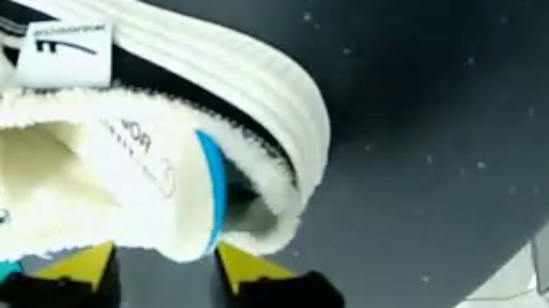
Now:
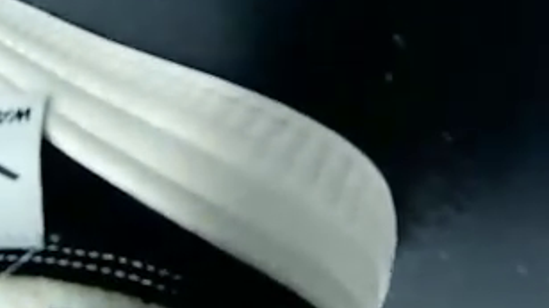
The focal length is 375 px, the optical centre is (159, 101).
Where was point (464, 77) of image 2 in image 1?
[342, 5]
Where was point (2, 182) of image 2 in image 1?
[87, 56]
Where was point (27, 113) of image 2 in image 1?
[102, 27]
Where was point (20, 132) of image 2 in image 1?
[99, 35]
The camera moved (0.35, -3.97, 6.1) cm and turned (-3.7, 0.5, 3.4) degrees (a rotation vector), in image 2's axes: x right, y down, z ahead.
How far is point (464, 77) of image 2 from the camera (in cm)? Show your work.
Same point in image 1: (342, 5)
Lens distortion: too large to triangulate
Estimated depth: about 5.2 cm
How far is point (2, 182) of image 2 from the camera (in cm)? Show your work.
Same point in image 1: (87, 56)
Lens distortion: too large to triangulate
Estimated depth: about 7.0 cm
